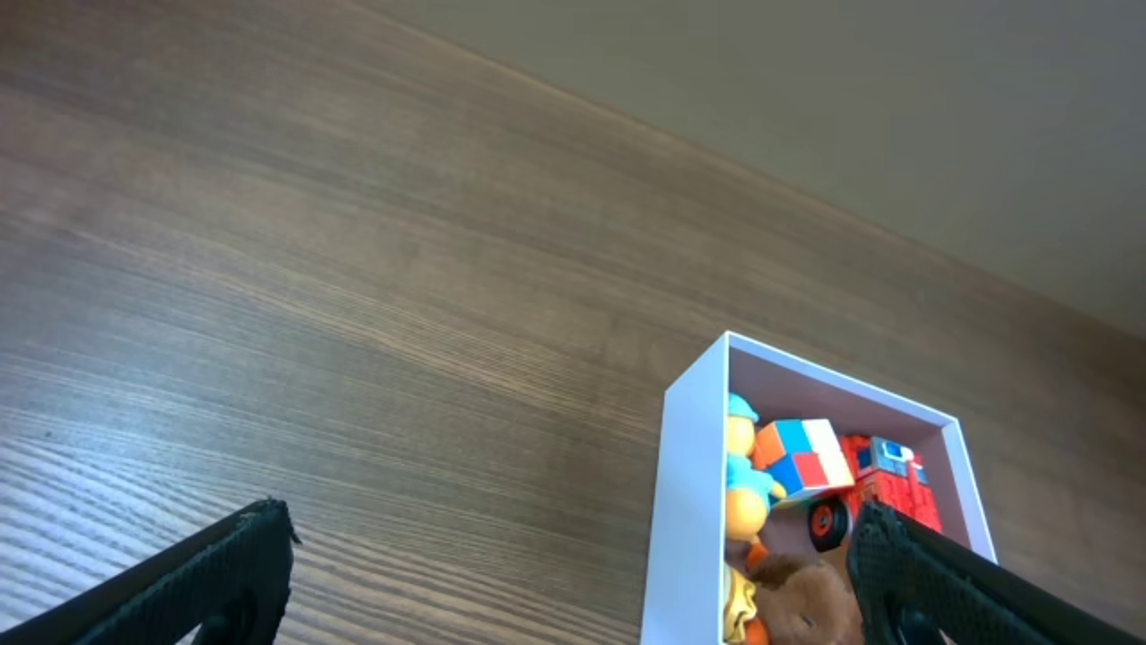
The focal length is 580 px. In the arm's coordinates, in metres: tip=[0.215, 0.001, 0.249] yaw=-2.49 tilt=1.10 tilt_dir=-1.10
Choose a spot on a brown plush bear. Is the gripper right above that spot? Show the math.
Brown plush bear: pixel (806, 599)
Going straight down, the gripper lands: below the image
Error right in the image ≈ 0.209 m
Error up in the image ≈ 0.034 m
Image right, in the arm's axes = (cos(yaw), sin(yaw)) = (cos(-2.49), sin(-2.49)) = (-0.795, -0.606)
Image up, in the arm's axes = (-sin(yaw), cos(yaw)) = (0.606, -0.795)
Move = error right × image right + error up × image up = 0.209 × (-0.795, -0.606) + 0.034 × (0.606, -0.795) = (-0.146, -0.154) m
Goal = tip + move = (0.215, 0.001) + (-0.146, -0.154) = (0.069, -0.153) m
Distance to move = √((-0.146)² + (-0.154)²) = 0.212 m
Lined up (within 0.02 m)? 0.212 ≥ 0.02, so no
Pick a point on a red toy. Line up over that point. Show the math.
Red toy: pixel (885, 464)
Going straight down, the gripper lands: below the image
Error right in the image ≈ 0.293 m
Error up in the image ≈ 0.122 m
Image right, in the arm's axes = (cos(yaw), sin(yaw)) = (cos(-2.49), sin(-2.49)) = (-0.795, -0.606)
Image up, in the arm's axes = (-sin(yaw), cos(yaw)) = (0.606, -0.795)
Move = error right × image right + error up × image up = 0.293 × (-0.795, -0.606) + 0.122 × (0.606, -0.795) = (-0.159, -0.275) m
Goal = tip + move = (0.215, 0.001) + (-0.159, -0.275) = (0.056, -0.274) m
Distance to move = √((-0.159)² + (-0.275)²) = 0.318 m
Lined up before moving (within 0.02 m)? 0.318 ≥ 0.02, so no
